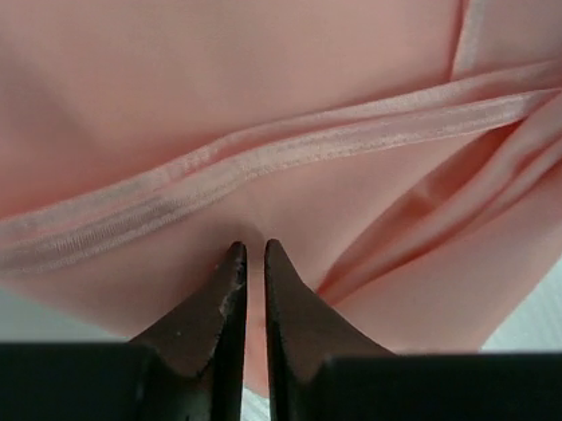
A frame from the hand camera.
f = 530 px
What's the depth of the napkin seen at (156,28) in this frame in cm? Roughly 12.3 centimetres.
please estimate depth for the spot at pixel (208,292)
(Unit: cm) Roughly 10.3 centimetres.
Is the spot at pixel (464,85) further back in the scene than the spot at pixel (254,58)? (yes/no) Yes.
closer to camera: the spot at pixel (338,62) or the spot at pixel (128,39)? The spot at pixel (128,39).
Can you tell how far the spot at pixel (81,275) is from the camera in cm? Roughly 13.3 centimetres.
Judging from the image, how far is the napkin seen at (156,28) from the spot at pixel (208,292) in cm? Roughly 6.5 centimetres.
